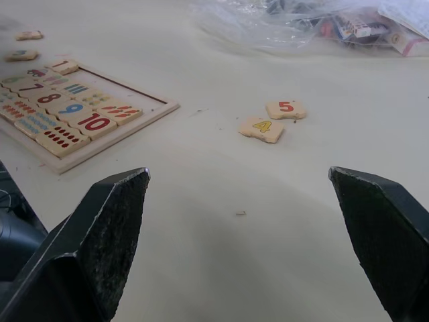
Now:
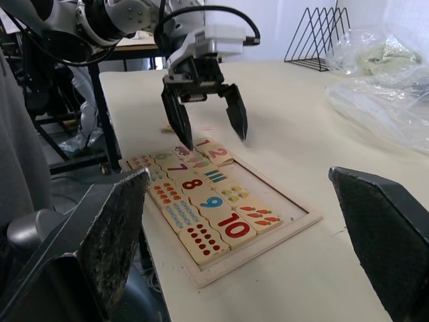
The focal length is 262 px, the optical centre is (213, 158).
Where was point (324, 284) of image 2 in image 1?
[177, 147]
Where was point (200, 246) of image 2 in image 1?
[58, 142]
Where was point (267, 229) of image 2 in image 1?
[128, 120]
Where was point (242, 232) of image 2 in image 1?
[102, 125]
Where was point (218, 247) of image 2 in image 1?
[77, 139]
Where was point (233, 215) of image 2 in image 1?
[94, 114]
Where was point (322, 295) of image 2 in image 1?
[174, 154]
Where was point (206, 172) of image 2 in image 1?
[65, 86]
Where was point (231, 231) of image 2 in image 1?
[91, 126]
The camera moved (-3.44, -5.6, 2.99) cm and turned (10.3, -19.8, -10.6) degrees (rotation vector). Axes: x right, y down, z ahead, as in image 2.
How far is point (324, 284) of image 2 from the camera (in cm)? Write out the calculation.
In image 1: (177, 147)
Lens distortion: small
Corrected for the turn = (177, 147) rotated by (-10.3, 19.8, 10.6) degrees = (267, 197)
Disparity in y = 197 − 284 = -87 px
Pixels from centre = 197 − 158 = 39 px
Depth = (focal length × move down − pixels from centre × move ahead) / disparity = (262 × (-5.6) − 39 × 2.99) / (-87) = (-1467.2 − 116.61) / (-87) = -1583.81 / (-87) = 18.2 cm
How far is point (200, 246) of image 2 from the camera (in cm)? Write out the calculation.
In image 1: (58, 142)
Lens distortion: small
Corrected for the turn = (58, 142) rotated by (-10.3, 19.8, 10.6) degrees = (164, 171)
Disparity in y = 171 − 246 = -75 px
Pixels from centre = 171 − 158 = 13 px
Depth = (focal length × move down − pixels from centre × move ahead) / disparity = (262 × (-5.6) − 13 × 2.99) / (-75) = (-1467.2 − 38.87) / (-75) = -1506.07 / (-75) = 20.1 cm
